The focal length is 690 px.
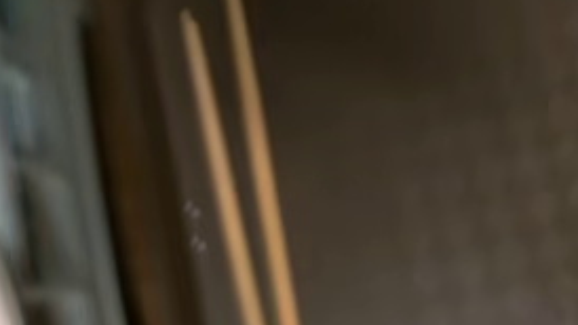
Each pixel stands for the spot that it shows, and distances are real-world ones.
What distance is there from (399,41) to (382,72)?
1.5cm

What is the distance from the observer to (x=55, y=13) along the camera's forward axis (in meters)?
0.25

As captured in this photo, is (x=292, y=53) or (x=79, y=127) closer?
(x=79, y=127)

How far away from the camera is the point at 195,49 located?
29.0 cm

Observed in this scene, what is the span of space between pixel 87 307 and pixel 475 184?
157 mm

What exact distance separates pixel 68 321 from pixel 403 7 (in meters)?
0.18

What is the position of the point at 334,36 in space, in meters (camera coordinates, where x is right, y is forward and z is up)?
(0.019, 0.290, 0.053)

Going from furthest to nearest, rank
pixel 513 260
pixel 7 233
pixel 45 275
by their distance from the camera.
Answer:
pixel 513 260 → pixel 45 275 → pixel 7 233

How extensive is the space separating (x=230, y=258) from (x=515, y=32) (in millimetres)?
150

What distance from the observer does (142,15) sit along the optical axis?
0.29 metres

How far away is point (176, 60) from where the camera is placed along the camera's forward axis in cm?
29.0

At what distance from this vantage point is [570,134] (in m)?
0.28

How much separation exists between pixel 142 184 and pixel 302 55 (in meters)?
0.09

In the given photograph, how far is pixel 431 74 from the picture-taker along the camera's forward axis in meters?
0.29

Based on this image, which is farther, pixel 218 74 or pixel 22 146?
pixel 218 74

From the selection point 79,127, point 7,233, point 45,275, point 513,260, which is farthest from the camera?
point 513,260

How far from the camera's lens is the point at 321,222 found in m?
0.28

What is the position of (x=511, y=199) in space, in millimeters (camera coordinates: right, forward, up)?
(90, 277, -15)

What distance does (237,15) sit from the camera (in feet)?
0.96

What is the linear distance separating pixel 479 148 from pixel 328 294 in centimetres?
8.6

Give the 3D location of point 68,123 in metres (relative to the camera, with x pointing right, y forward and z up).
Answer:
(-0.079, 0.244, 0.014)

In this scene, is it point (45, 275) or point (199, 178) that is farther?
point (199, 178)

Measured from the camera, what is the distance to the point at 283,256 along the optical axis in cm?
27.8
